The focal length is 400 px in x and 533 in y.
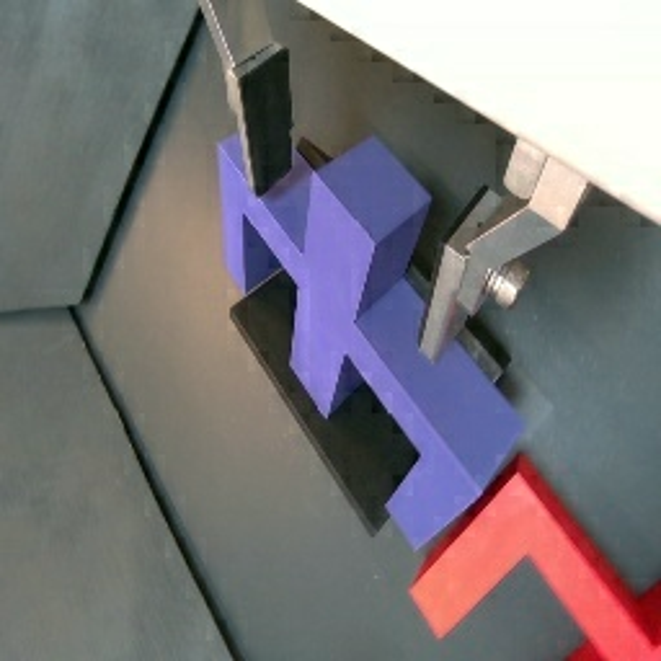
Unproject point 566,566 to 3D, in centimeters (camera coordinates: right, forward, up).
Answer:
(9.7, 15.9, -7.1)

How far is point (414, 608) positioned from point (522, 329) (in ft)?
0.416

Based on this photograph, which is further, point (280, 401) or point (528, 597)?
point (280, 401)

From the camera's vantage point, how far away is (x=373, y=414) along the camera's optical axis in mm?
216

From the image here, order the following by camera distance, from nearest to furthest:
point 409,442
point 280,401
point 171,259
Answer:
1. point 409,442
2. point 280,401
3. point 171,259

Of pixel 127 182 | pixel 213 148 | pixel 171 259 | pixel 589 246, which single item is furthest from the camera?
pixel 127 182

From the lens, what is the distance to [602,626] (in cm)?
15.3

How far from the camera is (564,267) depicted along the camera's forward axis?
18.3 centimetres

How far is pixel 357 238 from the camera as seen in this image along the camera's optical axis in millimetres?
132

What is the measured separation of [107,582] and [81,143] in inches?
9.52

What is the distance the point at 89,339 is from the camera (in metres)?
0.361

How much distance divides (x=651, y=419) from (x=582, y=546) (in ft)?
0.165

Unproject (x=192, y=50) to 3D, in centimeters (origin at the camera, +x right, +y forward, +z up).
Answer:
(-9.5, 29.1, 15.3)

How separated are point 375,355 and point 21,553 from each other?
29.3cm

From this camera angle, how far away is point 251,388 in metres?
0.271

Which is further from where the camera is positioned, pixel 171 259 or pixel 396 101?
pixel 171 259

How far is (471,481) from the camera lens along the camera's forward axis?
135mm

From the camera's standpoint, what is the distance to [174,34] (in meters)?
0.279

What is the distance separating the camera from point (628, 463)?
173 millimetres

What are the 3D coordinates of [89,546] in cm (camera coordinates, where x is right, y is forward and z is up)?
(-17.1, 29.1, -11.8)

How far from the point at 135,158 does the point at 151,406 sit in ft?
0.495

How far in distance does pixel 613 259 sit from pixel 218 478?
253 mm

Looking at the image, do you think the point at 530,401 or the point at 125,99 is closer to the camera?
the point at 530,401
